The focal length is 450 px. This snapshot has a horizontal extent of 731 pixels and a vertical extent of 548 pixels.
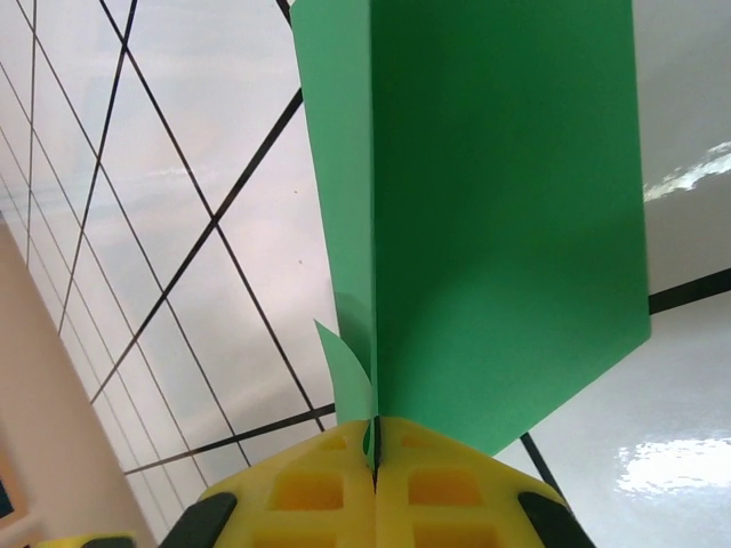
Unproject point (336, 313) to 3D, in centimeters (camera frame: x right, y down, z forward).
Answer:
(-1.1, 1.3, 16.9)

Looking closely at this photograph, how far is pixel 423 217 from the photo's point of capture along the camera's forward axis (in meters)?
0.12

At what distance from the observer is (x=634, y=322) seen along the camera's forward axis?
0.10 m

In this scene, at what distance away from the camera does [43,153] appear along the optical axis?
14.79 inches

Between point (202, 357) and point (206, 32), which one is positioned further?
point (202, 357)

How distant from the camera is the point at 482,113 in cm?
9.8

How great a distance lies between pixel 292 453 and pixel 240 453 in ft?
0.75

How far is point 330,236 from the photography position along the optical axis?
0.16m

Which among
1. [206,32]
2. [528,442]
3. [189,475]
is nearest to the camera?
[528,442]

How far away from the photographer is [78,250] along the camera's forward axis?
0.40 metres

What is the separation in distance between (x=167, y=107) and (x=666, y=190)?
8.04 inches

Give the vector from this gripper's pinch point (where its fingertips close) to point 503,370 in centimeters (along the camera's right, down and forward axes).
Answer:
(3.3, -1.1, 2.3)

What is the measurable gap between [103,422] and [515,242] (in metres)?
0.62

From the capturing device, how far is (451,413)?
128mm

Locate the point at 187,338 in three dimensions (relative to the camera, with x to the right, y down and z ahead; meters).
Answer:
(-0.110, 0.037, 0.279)

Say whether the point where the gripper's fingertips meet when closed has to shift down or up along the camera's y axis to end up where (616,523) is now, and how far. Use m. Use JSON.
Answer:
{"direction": "down", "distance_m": 0.029}

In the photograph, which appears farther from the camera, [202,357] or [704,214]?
[202,357]

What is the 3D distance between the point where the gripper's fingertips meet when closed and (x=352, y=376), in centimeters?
7.8

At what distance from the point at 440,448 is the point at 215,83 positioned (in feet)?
0.54

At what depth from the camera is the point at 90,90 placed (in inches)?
10.45

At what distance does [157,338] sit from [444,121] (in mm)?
283

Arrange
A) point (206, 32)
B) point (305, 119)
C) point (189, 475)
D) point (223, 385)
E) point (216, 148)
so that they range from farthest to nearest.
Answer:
1. point (189, 475)
2. point (223, 385)
3. point (216, 148)
4. point (206, 32)
5. point (305, 119)

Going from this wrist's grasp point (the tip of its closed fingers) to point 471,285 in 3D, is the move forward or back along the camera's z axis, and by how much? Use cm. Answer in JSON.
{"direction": "forward", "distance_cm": 1.9}

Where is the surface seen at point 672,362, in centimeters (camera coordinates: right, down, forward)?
(6.5, 1.8, 9.5)

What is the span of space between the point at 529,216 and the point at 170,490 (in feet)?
1.50

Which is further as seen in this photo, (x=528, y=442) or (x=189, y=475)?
(x=189, y=475)

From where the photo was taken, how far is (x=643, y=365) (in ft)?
0.33
